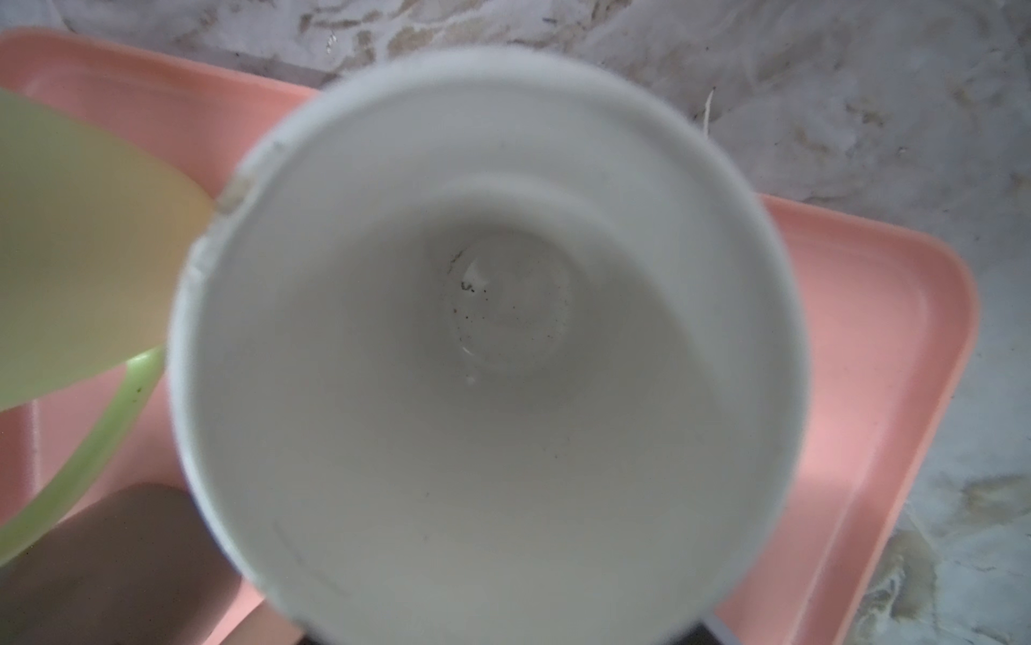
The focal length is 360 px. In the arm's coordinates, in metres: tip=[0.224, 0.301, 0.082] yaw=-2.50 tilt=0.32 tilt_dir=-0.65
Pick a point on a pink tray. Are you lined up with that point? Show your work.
Pink tray: pixel (889, 296)
Where the gripper would land: (517, 419)
Error right in the image ≈ 0.145 m
Error up in the image ≈ 0.050 m
Image right, in the arm's axes = (cos(yaw), sin(yaw)) = (cos(-2.50), sin(-2.50)) = (-0.801, -0.598)
Image up, in the arm's axes = (-sin(yaw), cos(yaw)) = (0.598, -0.801)
Move = error right × image right + error up × image up = 0.145 × (-0.801, -0.598) + 0.050 × (0.598, -0.801) = (-0.086, -0.127) m
New position = tip + move = (0.224, 0.301) + (-0.086, -0.127) = (0.138, 0.174) m
Distance to move = √((-0.086)² + (-0.127)²) = 0.153 m
Lined up (within 0.02 m)? 0.153 ≥ 0.02, so no
